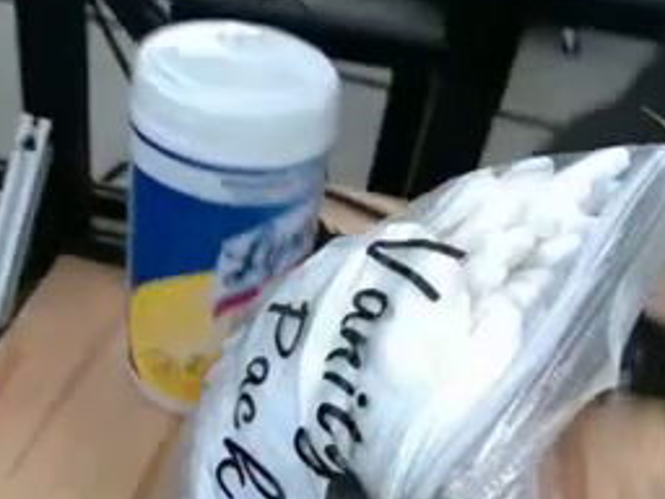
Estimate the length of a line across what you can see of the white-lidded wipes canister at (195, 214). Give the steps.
Actual size ~ 9.9 cm
Opposite edges: (128, 213), (317, 218)
Size in pixels = sqrt((317 - 128)**2 + (218 - 213)**2) = 189 px
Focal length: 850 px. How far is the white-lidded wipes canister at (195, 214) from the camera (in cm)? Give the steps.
Distance = focal length * actual size / size in pixels = 850 * 9.9 / 189 = 44.5 cm
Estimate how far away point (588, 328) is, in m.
0.105
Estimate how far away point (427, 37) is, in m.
0.878
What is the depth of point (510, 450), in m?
0.099
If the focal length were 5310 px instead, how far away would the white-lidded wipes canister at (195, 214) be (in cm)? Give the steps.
Distance = focal length * actual size / size in pixels = 5310 * 9.9 / 189 = 278.1 cm
